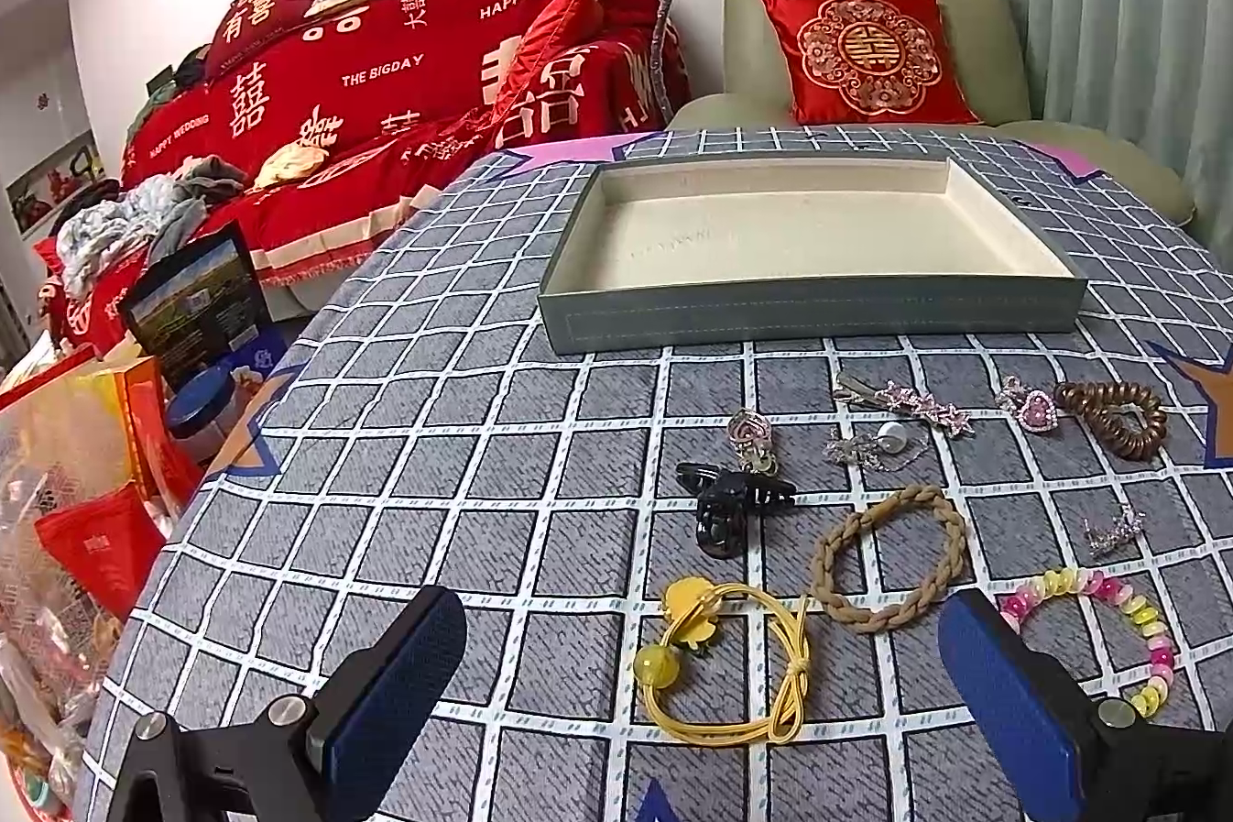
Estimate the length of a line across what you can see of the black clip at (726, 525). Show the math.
Physical size ≈ 3.0 cm
Edge pixels: (719, 558), (739, 471)
Size in pixels = √((739 − 719)² + (558 − 471)²) = 89 px
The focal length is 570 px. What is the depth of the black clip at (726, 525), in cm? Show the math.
Distance from the camera = focal length × physical size ÷ size in pixels = 570 × 3.0 ÷ 89 = 19.2 cm
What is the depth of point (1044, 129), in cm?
92.3
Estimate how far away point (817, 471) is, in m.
0.212
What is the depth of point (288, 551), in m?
0.196
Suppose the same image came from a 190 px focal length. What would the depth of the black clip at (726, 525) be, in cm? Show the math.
Distance from the camera = focal length × physical size ÷ size in pixels = 190 × 3.0 ÷ 89 = 6.4 cm
